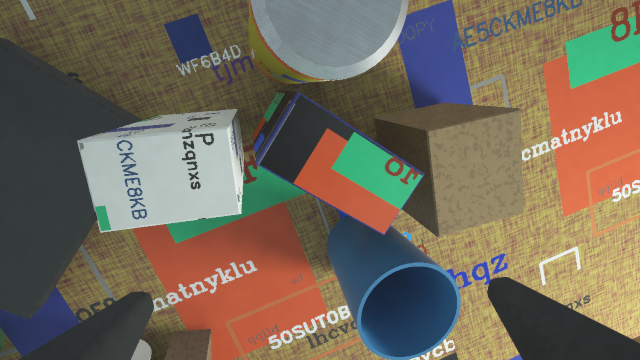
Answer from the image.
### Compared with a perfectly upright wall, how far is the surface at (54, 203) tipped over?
90 deg

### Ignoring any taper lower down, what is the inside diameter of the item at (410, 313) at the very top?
2in

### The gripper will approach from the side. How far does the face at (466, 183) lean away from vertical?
90 deg

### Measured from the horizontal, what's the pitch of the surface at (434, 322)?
88 deg

